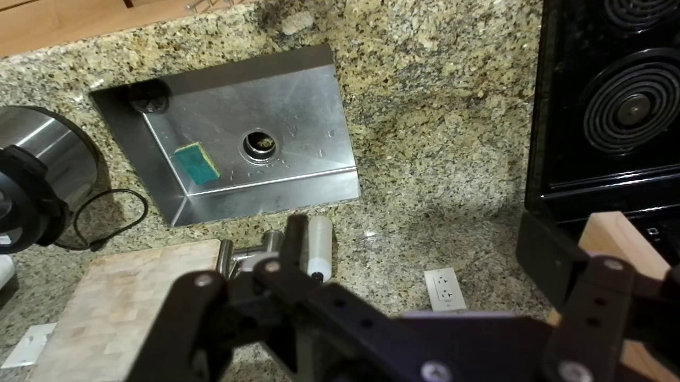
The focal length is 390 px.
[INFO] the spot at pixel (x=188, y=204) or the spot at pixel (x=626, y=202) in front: spot at pixel (x=626, y=202)
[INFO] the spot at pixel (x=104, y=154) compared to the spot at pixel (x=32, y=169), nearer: spot at pixel (x=32, y=169)
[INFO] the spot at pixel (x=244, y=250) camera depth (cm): 99.6
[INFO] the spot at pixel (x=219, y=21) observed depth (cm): 71.4
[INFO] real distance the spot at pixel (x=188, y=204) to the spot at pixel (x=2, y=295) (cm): 57.7
